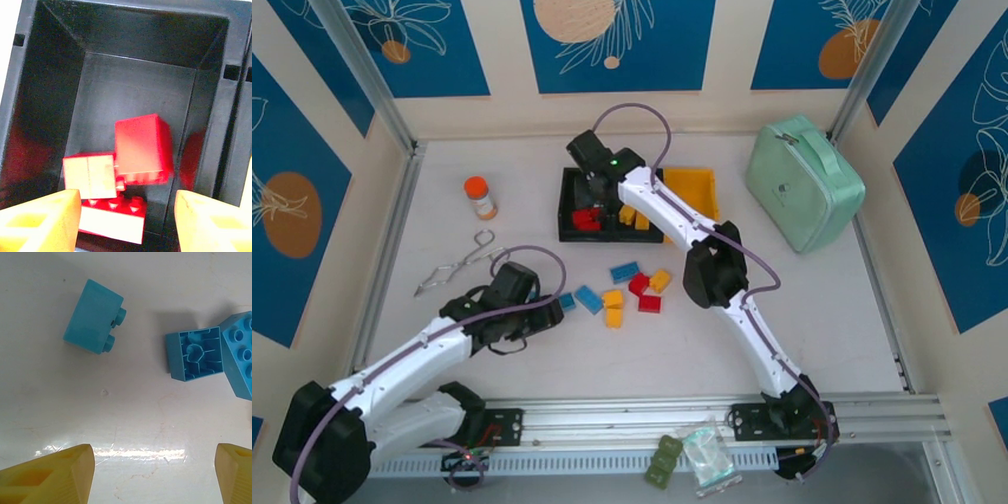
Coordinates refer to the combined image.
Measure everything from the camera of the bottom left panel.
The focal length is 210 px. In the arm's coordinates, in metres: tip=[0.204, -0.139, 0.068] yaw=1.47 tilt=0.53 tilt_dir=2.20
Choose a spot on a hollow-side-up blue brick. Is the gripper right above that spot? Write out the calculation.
Hollow-side-up blue brick: at (195, 354)
Spot straight below the gripper: (122, 420)
Error right in the picture ≈ 0.051 m
Error up in the picture ≈ 0.045 m
Picture right, in the arm's axes = (cos(yaw), sin(yaw)) = (cos(1.47), sin(1.47)) = (0.101, 0.995)
Picture up, in the arm's axes = (-sin(yaw), cos(yaw)) = (-0.995, 0.101)
Move = error right × picture right + error up × picture up = 0.051 × (0.101, 0.995) + 0.045 × (-0.995, 0.101) = (-0.040, 0.055) m
Target = tip + move = (0.204, -0.139) + (-0.040, 0.055) = (0.164, -0.084) m
Length of the move = √((-0.040)² + 0.055²) = 0.068 m
Lined up (within 0.02 m)? 0.068 ≥ 0.02, so no
